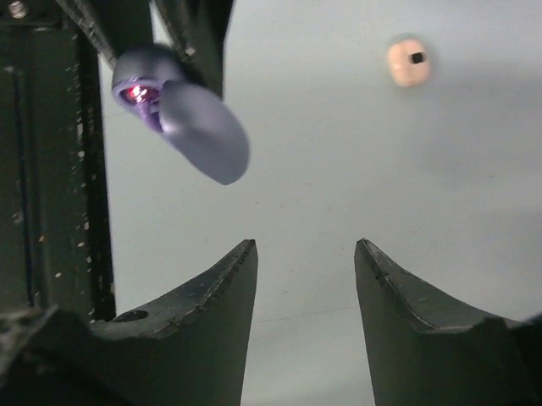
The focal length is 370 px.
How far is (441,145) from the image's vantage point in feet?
1.416

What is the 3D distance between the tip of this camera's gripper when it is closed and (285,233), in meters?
0.272

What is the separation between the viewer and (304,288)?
421mm

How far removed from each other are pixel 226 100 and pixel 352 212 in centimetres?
19.4

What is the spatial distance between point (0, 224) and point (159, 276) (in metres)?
0.166

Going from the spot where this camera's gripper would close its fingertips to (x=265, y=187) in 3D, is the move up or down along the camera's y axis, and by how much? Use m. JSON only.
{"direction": "up", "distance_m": 0.036}

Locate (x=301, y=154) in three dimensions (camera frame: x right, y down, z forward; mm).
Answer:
(36, -56, 421)

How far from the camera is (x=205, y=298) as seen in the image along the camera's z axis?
3.43 inches

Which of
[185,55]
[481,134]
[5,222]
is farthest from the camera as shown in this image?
[481,134]

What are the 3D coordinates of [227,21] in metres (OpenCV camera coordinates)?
(-0.018, -0.078, 0.159)

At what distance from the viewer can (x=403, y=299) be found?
8.1 cm

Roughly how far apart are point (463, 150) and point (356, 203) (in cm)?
15.4

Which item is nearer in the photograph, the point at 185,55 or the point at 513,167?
the point at 185,55

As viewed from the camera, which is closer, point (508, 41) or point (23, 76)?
point (23, 76)

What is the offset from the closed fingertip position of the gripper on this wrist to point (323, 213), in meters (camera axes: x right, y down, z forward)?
(0.048, -0.005, 0.274)

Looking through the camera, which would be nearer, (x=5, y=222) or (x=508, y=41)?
(x=5, y=222)

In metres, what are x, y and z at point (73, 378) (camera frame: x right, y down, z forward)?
(-0.021, 0.019, 0.040)

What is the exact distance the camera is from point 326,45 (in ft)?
1.388

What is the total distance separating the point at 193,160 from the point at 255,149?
278 mm

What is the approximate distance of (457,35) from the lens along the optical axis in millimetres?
433

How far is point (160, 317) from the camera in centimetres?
7.2

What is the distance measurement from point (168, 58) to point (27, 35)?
349 mm

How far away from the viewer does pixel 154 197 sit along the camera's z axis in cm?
41.3

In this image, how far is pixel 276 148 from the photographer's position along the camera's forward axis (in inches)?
16.53

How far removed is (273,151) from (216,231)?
111 mm

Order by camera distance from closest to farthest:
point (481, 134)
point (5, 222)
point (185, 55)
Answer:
point (185, 55), point (5, 222), point (481, 134)

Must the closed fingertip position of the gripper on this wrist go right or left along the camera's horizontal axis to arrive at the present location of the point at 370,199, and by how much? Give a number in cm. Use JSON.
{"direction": "right", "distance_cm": 10.5}
